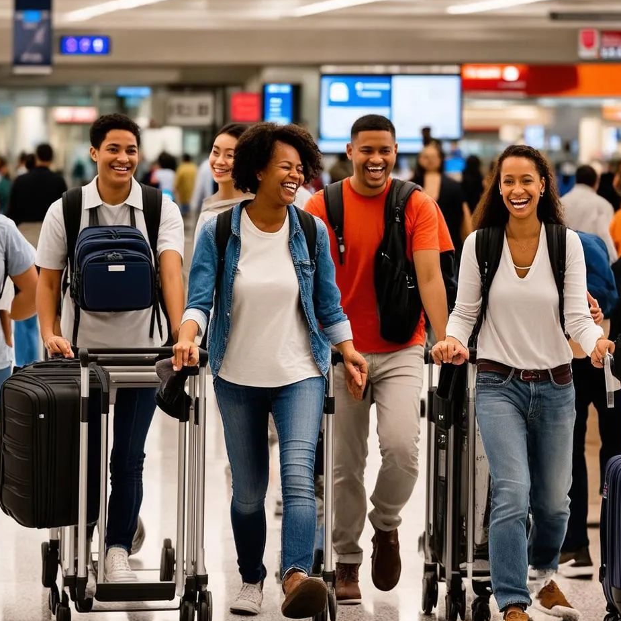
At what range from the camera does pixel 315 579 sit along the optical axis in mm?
7726

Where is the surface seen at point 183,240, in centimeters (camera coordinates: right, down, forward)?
(-50, -27, 943)

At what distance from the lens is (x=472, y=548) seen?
28.2ft

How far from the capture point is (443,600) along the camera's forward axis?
31.3ft

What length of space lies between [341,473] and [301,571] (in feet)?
4.55

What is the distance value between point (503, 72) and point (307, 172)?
36295mm

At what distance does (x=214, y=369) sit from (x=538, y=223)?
1244 mm

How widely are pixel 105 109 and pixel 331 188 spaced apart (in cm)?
4286

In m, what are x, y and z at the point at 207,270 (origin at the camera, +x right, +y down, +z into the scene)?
(-0.35, -0.14, 8.22)

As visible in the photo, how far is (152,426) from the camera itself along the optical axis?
16.3m

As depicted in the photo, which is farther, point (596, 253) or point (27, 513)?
point (596, 253)

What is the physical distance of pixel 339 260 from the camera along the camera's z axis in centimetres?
919

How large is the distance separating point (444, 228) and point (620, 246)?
6.24 meters

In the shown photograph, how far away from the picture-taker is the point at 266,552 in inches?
423

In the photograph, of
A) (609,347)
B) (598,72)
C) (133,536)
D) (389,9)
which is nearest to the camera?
(609,347)

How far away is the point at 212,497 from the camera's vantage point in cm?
1264

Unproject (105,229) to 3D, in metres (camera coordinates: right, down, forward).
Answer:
(-0.74, -0.29, 8.71)

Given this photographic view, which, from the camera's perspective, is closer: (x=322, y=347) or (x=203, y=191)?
(x=322, y=347)

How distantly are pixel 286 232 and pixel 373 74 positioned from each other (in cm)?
1847

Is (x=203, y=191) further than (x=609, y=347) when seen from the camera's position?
Yes

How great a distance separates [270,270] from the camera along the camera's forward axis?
8208mm

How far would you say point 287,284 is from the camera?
26.8 ft

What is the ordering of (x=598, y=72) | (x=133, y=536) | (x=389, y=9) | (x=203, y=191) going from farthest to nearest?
(x=598, y=72)
(x=389, y=9)
(x=203, y=191)
(x=133, y=536)
